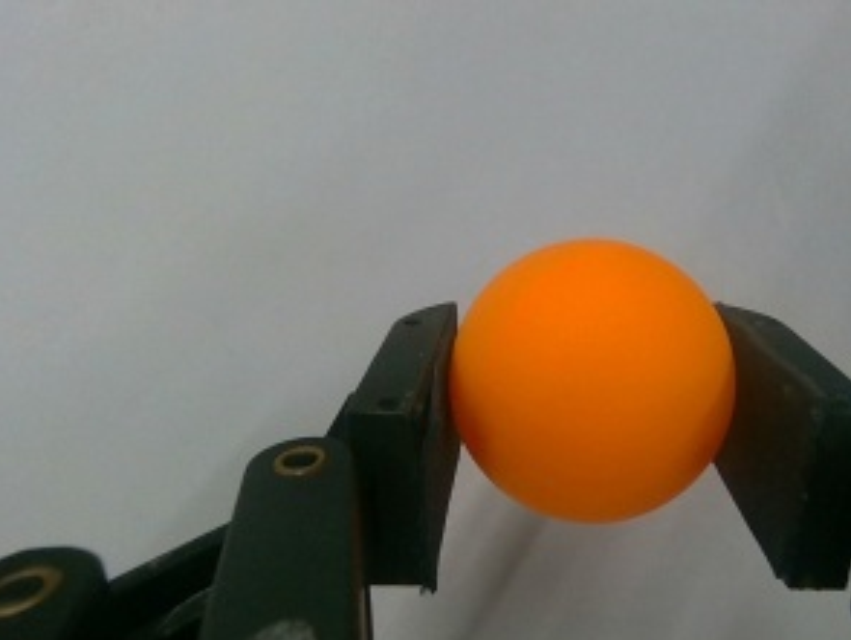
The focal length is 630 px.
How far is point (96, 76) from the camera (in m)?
0.205
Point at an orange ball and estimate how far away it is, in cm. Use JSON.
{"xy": [591, 369], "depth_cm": 8.1}
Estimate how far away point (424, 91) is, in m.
0.208
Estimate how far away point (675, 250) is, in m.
0.178
